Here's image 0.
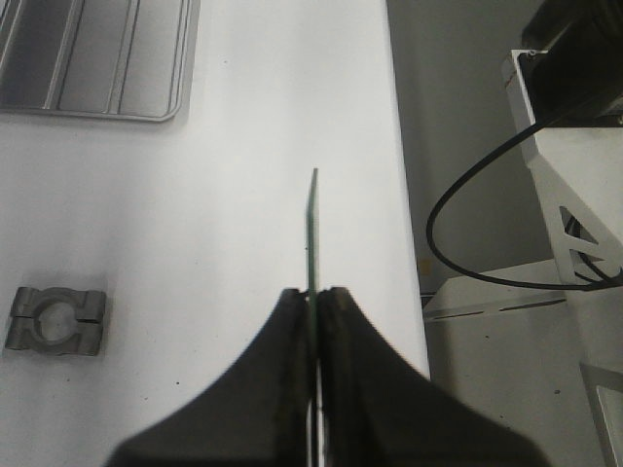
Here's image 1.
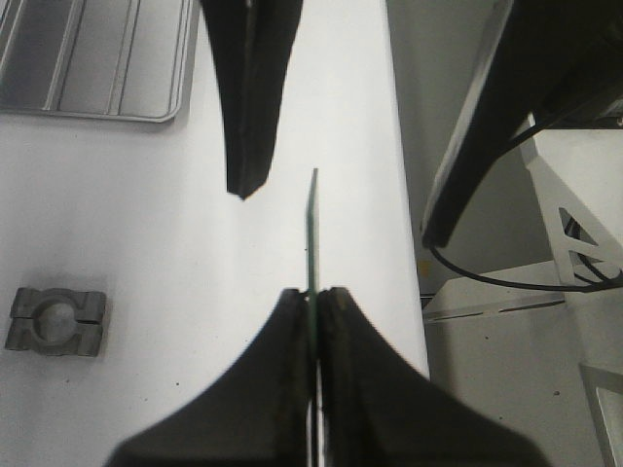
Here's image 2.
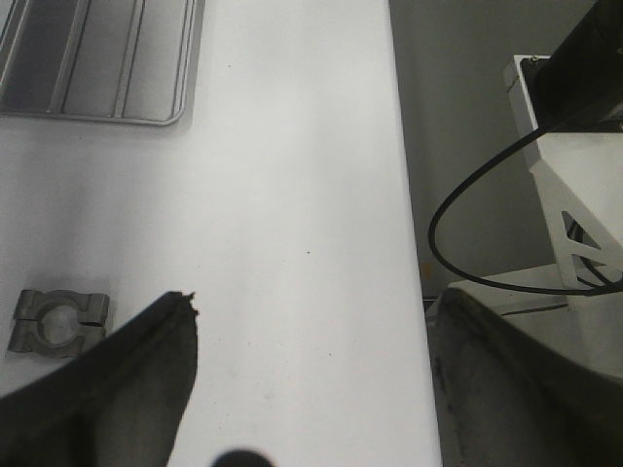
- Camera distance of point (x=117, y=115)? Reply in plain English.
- Estimated at 365 millimetres.
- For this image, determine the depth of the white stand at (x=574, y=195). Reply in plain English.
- Maybe 386 millimetres.
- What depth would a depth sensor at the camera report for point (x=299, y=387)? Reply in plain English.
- Somewhere near 308 millimetres.
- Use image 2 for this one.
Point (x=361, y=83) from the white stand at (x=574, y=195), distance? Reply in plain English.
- I get 196 millimetres.
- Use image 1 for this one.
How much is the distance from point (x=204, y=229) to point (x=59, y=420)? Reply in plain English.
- Somewhere around 144 millimetres.
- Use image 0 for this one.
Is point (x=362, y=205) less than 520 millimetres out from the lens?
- Yes
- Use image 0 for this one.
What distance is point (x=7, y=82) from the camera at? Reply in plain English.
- About 361 millimetres from the camera.
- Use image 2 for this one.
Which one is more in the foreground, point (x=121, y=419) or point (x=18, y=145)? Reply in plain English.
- Point (x=121, y=419) is closer.
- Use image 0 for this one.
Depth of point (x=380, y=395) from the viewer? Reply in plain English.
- The depth is 72 millimetres.
